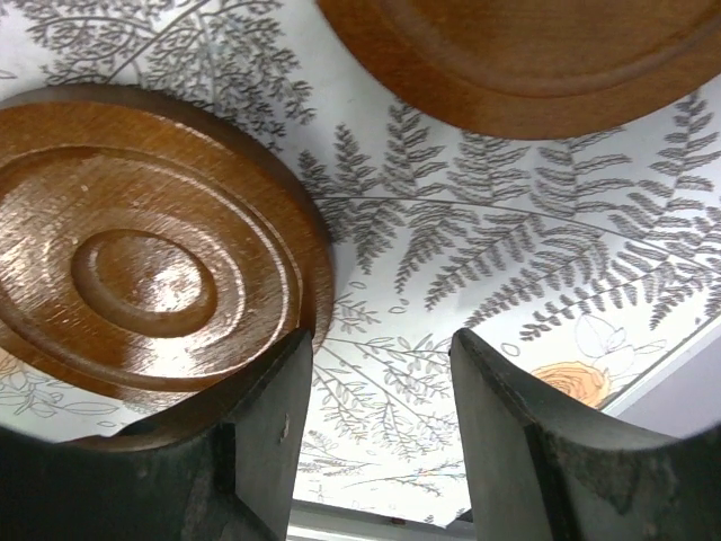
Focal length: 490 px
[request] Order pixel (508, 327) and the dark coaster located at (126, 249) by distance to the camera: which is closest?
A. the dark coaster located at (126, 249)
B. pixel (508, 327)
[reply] A
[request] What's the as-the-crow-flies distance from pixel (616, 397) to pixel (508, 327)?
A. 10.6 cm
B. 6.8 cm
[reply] B
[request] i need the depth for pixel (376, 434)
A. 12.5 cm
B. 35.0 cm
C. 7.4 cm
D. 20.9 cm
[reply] D
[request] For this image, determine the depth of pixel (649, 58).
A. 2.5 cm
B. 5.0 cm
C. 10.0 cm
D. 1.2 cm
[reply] C
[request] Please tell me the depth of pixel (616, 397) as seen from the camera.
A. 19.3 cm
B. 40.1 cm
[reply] A
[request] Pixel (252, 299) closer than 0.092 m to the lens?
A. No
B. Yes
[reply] A
